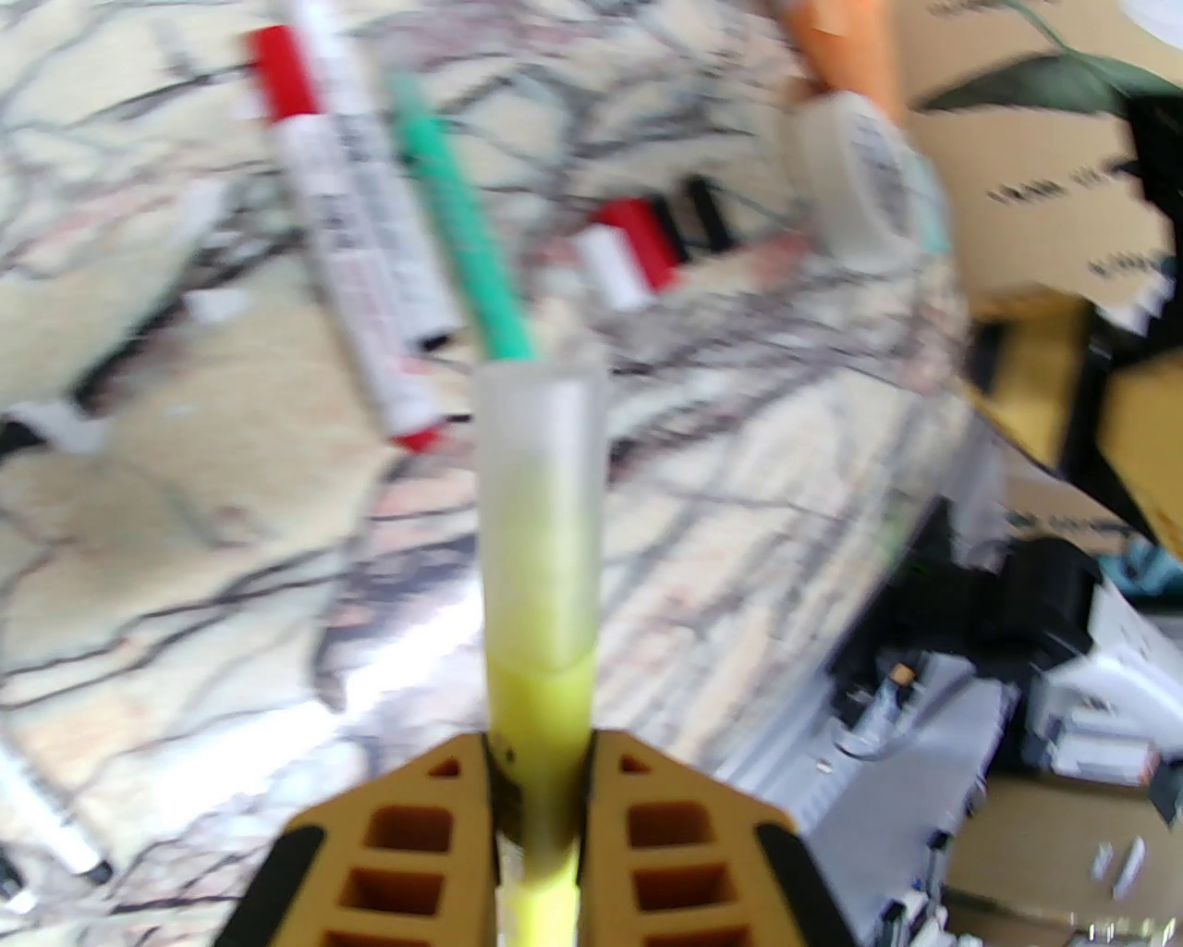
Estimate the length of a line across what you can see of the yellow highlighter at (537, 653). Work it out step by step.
Physical size ~ 1.4 cm
Opposite edges: (485, 654), (594, 652)
Apparent size = sqrt((594 - 485)**2 + (654 - 652)**2) = 109 px
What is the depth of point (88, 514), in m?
0.132
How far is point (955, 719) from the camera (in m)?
0.480
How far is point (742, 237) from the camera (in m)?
0.270
